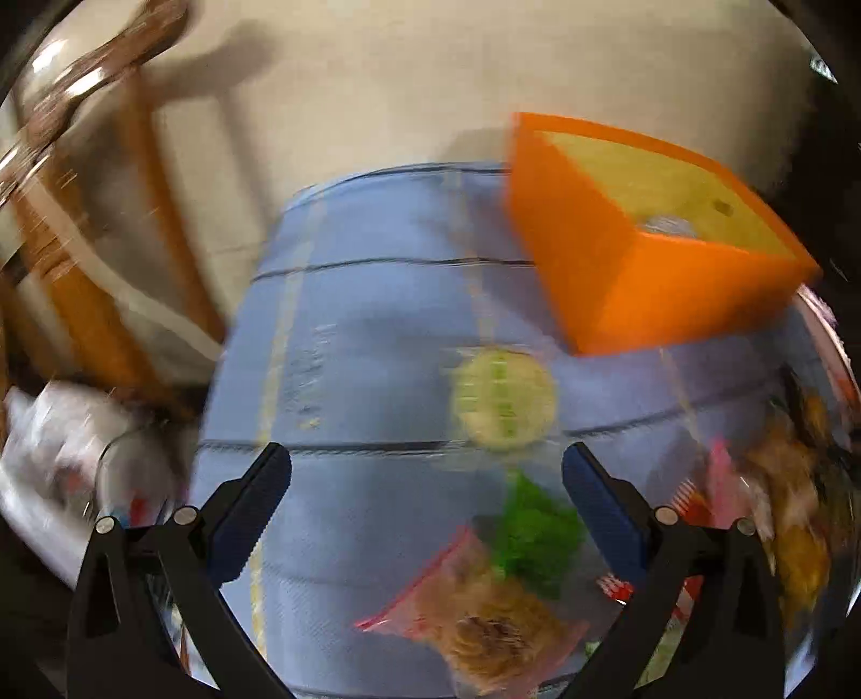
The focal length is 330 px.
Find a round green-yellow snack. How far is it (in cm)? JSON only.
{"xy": [503, 400], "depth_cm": 18.1}
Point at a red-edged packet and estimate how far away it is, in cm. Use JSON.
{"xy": [478, 618], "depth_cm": 11.8}
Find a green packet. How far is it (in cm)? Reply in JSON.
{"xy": [533, 533], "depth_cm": 14.2}
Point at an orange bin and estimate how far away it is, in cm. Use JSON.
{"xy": [645, 258], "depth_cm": 14.2}
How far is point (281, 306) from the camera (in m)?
0.25
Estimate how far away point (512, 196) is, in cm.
29.7
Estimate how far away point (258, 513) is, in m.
0.08
